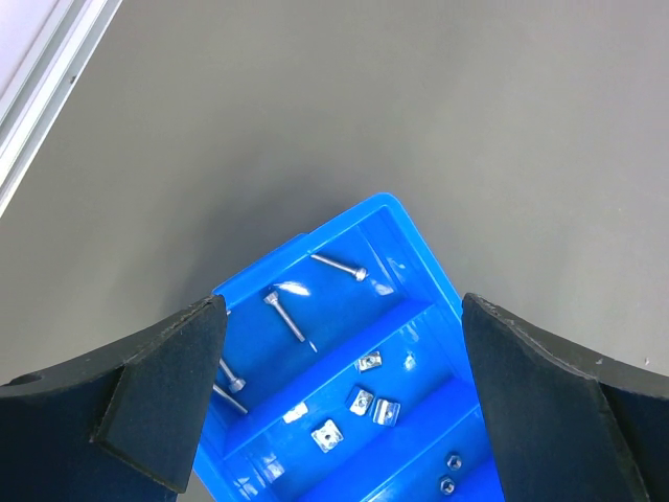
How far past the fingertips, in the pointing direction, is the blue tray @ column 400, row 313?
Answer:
3.6 inches
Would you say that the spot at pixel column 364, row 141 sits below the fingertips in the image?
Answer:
no
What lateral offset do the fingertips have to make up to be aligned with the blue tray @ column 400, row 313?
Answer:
1.8 inches right
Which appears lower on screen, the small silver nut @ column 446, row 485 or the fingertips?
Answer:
the small silver nut @ column 446, row 485
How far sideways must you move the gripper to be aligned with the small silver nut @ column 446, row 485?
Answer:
3.6 inches right
